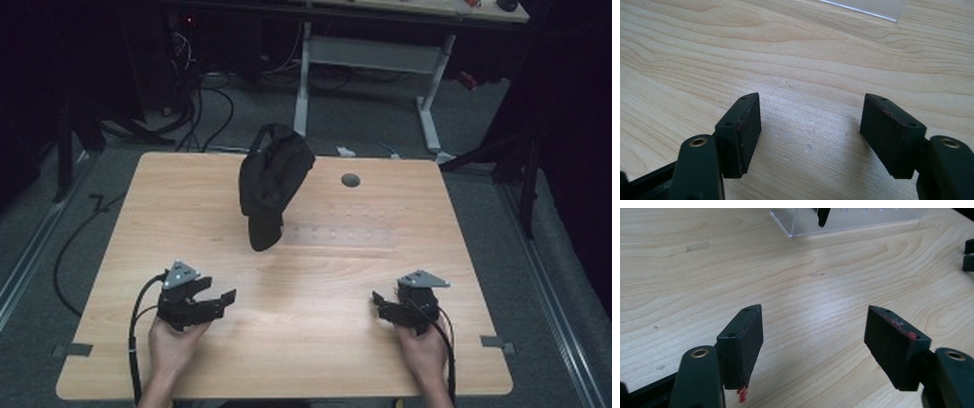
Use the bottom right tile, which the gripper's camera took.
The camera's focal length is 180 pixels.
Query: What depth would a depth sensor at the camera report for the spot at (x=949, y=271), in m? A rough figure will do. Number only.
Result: 0.26
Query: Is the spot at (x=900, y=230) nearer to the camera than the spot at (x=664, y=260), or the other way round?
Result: spot at (x=664, y=260)
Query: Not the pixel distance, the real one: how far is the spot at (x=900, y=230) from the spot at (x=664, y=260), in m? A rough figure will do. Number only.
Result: 0.34
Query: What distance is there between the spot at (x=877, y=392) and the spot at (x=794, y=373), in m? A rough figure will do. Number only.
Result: 0.07
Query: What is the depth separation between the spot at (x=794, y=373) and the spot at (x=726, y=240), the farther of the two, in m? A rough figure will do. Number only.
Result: 0.06
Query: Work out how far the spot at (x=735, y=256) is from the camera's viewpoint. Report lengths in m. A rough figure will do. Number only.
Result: 0.19
